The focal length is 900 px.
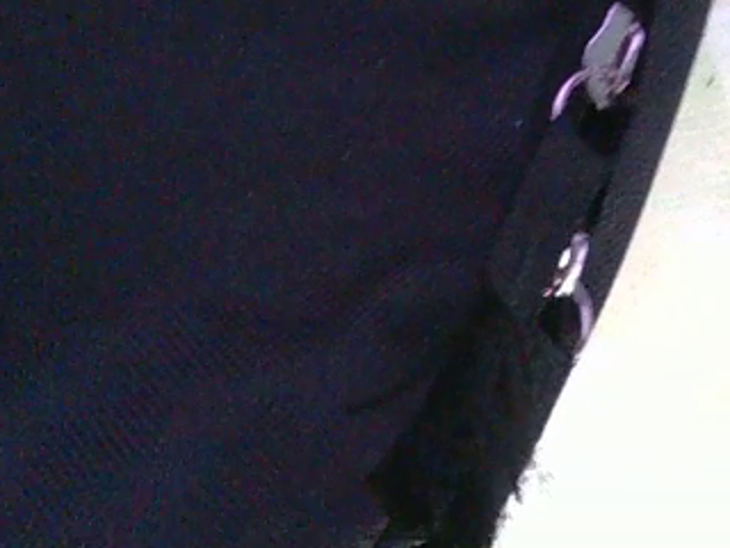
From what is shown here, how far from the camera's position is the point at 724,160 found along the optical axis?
0.184 metres

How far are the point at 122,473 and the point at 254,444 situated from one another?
0.069 feet

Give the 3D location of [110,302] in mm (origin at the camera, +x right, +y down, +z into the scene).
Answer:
(-39, 4, 141)

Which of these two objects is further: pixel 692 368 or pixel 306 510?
pixel 692 368

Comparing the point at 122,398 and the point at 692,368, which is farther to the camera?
the point at 692,368

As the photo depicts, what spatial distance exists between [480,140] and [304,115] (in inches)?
1.23

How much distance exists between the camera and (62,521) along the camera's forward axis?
14.3cm

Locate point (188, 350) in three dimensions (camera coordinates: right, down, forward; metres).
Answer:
(-0.028, 0.012, 0.146)

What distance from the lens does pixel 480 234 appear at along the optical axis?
15.8 centimetres

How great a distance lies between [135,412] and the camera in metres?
0.144

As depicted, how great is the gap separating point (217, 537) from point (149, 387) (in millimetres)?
29

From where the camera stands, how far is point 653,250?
0.183 metres

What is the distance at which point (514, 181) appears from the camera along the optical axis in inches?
6.21

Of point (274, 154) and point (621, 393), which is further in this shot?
point (621, 393)

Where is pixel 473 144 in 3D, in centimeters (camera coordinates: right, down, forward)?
(1.9, -2.2, 15.5)

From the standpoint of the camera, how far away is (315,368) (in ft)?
0.501

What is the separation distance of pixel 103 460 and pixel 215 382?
21mm

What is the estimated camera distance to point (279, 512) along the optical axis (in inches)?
6.03

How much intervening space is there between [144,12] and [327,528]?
88 millimetres

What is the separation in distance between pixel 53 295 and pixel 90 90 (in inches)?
1.22

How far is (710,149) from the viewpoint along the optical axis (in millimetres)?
182
